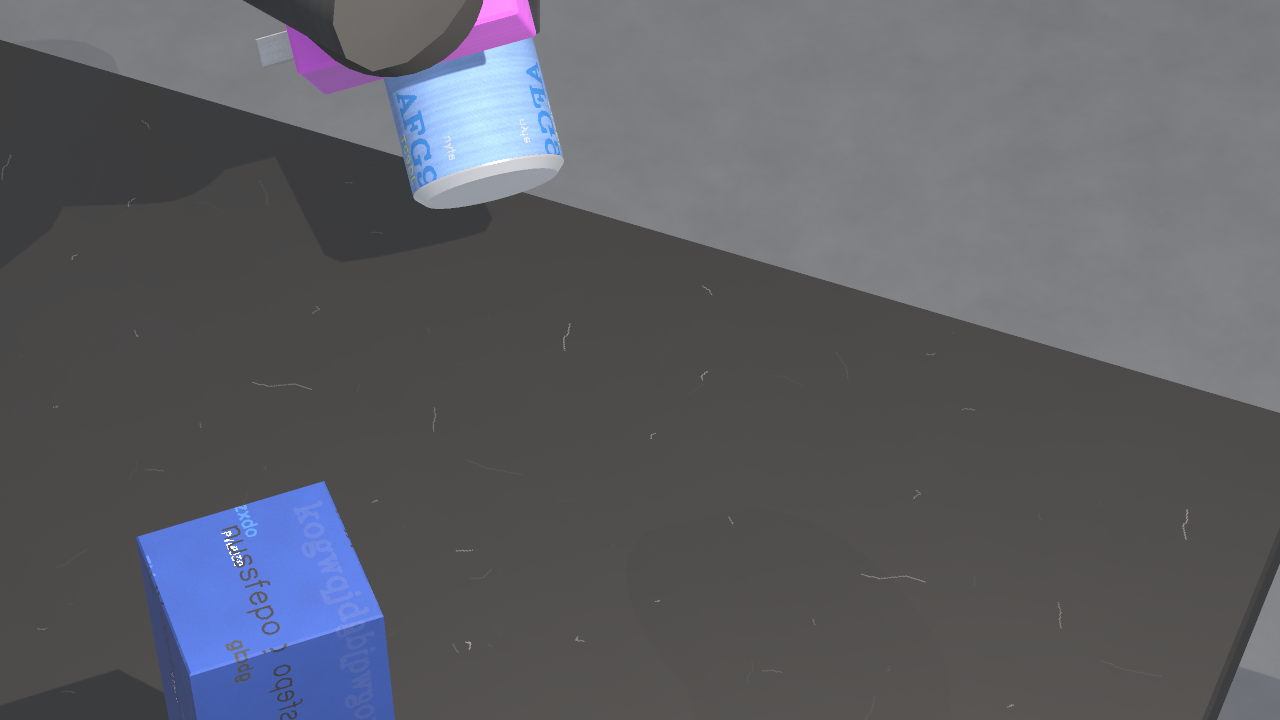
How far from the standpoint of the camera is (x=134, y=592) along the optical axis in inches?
61.16

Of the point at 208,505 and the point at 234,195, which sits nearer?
the point at 208,505

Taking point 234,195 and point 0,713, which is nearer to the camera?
point 0,713

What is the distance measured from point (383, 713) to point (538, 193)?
131.2 centimetres

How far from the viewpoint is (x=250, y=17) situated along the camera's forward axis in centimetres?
275.5

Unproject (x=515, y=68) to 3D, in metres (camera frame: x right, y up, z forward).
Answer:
(-0.052, 0.123, 1.536)

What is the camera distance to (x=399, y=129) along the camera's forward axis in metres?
1.548

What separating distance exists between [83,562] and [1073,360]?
1.468 feet

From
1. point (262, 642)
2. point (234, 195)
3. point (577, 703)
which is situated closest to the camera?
point (262, 642)

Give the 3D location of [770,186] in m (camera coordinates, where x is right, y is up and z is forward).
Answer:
(0.094, 0.125, 2.621)

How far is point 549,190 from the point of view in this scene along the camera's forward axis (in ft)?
8.603

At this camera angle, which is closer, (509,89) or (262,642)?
(262,642)

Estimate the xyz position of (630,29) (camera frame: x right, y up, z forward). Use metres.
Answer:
(-0.007, 0.248, 2.739)

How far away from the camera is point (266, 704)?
1.303 metres

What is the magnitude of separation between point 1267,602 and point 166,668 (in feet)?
3.799

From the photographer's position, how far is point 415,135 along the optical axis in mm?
1536

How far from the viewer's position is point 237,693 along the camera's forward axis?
4.242ft

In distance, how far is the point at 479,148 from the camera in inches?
59.96

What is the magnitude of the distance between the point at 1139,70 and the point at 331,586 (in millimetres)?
1505

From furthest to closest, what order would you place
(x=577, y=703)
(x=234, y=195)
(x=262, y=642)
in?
(x=234, y=195) → (x=577, y=703) → (x=262, y=642)

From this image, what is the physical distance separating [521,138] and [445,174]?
0.116 feet

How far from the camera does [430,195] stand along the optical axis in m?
1.538

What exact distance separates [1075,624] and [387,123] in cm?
123.1
